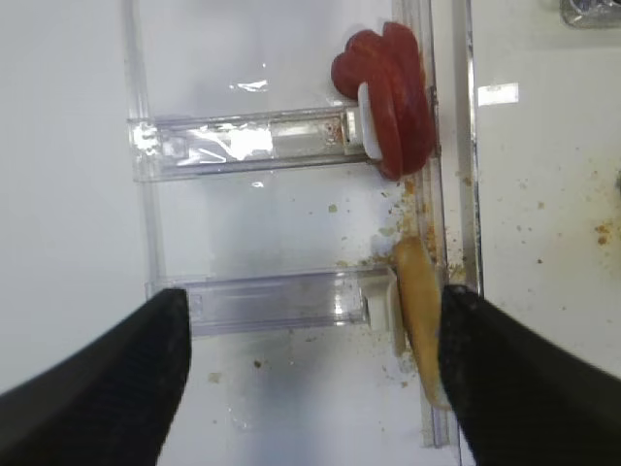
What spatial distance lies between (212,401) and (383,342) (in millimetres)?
115

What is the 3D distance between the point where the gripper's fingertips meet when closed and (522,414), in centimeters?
5.4

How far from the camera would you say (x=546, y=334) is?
297 mm

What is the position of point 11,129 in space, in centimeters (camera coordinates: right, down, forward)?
(-18.7, -5.0, 29.8)

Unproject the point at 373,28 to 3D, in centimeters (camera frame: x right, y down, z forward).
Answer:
(3.7, -11.0, 29.0)

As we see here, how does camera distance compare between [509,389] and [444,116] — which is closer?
[509,389]

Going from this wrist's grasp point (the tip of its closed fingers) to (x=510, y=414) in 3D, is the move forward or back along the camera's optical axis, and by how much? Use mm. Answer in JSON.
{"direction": "back", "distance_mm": 38}

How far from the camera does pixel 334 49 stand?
0.955 ft

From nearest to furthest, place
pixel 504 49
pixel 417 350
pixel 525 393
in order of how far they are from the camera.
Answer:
1. pixel 525 393
2. pixel 417 350
3. pixel 504 49

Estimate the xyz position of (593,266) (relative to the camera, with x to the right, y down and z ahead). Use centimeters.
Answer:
(17.3, 3.4, 29.4)

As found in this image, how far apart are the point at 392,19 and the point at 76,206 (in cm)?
22.7

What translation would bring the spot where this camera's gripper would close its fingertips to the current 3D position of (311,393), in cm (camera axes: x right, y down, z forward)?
(-0.1, 8.8, 18.3)

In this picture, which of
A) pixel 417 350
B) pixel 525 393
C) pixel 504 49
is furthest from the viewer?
pixel 504 49

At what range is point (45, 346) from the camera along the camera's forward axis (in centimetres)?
30.5

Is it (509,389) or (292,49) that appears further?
(292,49)

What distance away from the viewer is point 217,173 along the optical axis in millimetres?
297

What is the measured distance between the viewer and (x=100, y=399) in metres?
0.074

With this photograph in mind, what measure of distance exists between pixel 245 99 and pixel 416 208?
0.126 m

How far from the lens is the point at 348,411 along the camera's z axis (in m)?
0.304

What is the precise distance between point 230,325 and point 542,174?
21.5 centimetres

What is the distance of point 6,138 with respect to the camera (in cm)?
29.8

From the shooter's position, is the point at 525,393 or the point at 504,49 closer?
the point at 525,393

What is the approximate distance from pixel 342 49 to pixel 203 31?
0.086 metres

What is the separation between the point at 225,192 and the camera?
0.298m

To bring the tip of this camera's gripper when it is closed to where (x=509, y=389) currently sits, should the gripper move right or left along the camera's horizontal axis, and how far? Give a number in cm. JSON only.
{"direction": "right", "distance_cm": 3.4}

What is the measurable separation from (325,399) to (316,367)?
21 mm

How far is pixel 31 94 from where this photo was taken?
29.7cm
